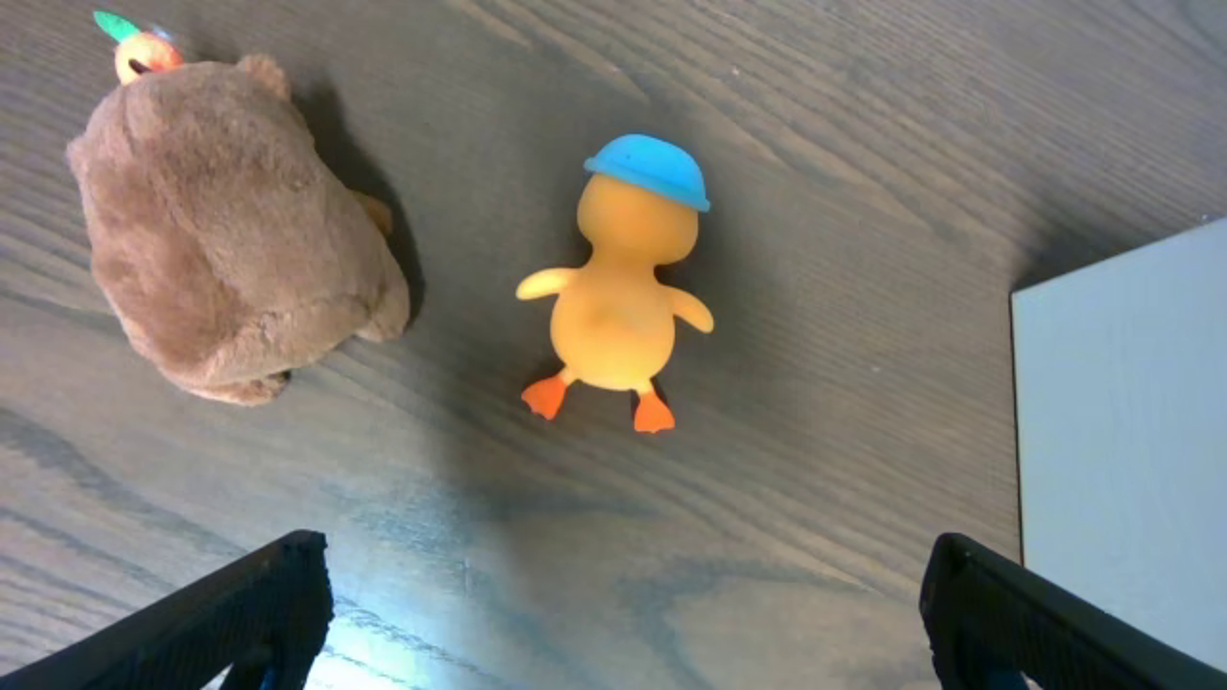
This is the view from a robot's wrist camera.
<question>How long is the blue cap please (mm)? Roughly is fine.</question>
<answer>43 mm.</answer>
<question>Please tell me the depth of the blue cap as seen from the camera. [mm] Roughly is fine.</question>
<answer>241 mm.</answer>
